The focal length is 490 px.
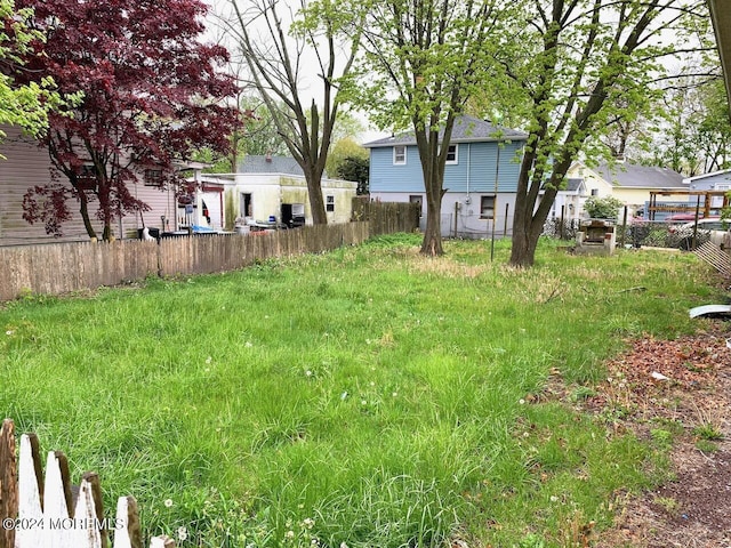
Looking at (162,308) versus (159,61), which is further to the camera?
(159,61)

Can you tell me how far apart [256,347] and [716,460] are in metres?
3.80

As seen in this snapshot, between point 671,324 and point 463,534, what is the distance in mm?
5249

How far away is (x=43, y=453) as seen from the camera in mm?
2701

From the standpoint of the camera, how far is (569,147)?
10492 millimetres

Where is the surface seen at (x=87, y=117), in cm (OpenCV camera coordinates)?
(-566, -320, 998)

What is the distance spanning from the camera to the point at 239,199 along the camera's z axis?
27.1 meters

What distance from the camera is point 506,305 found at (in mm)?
7262

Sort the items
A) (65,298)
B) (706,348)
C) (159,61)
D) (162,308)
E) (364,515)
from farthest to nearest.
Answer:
(159,61) → (65,298) → (162,308) → (706,348) → (364,515)

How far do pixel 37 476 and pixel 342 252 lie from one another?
13771 millimetres

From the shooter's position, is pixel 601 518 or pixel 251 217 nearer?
pixel 601 518

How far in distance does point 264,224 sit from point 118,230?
10569mm

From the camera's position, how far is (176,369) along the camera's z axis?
4246 millimetres

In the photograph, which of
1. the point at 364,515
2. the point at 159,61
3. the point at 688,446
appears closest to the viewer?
the point at 364,515

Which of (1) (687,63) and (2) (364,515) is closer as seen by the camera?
(2) (364,515)

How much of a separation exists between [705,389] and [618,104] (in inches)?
422

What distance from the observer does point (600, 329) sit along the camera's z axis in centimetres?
600

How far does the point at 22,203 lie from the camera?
11773 millimetres

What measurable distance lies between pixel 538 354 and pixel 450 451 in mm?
2390

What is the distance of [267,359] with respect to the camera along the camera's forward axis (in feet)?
14.9

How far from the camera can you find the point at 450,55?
438 inches

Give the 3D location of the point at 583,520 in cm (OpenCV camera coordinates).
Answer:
(106, 119, 238)

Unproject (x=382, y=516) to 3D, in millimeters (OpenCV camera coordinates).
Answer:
(80, 1172, 2367)
